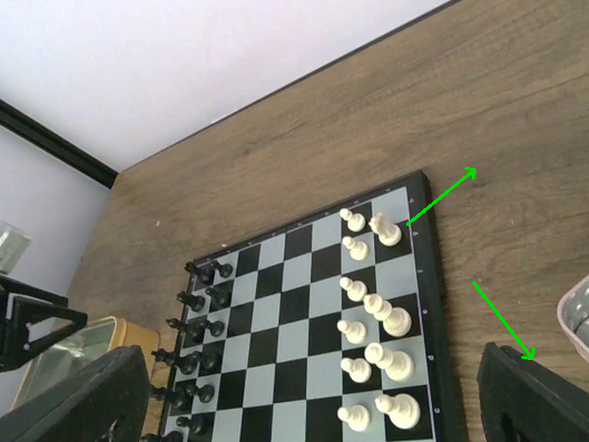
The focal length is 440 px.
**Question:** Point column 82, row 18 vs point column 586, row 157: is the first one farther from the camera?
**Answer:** yes

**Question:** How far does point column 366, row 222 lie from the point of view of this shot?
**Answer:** 370 mm.

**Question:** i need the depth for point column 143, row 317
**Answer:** About 548 mm from the camera.

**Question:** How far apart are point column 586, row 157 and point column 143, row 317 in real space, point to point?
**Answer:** Best guess: 495 mm.

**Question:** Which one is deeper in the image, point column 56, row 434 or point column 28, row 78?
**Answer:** That's point column 28, row 78.

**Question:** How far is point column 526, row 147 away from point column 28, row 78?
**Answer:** That's roughly 737 mm.

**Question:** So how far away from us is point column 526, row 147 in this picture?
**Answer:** About 325 mm from the camera.

